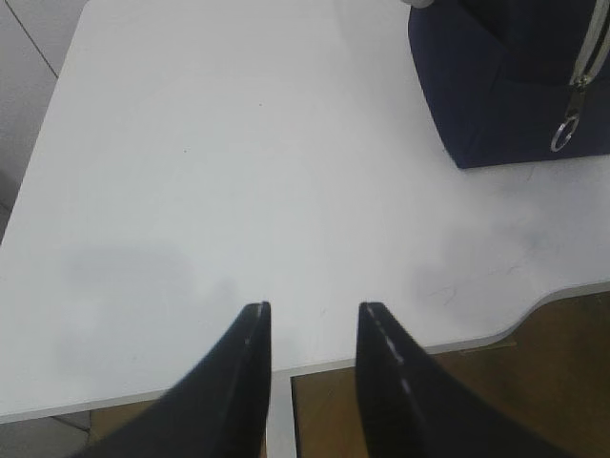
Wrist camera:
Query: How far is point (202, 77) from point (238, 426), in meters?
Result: 0.524 m
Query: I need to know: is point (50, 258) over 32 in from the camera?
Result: nope
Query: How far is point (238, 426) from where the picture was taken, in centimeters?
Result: 7.5 cm
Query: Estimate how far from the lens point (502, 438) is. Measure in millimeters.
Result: 65 mm
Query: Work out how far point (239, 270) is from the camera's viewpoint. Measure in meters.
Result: 0.386 m
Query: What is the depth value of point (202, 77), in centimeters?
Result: 55.0 cm
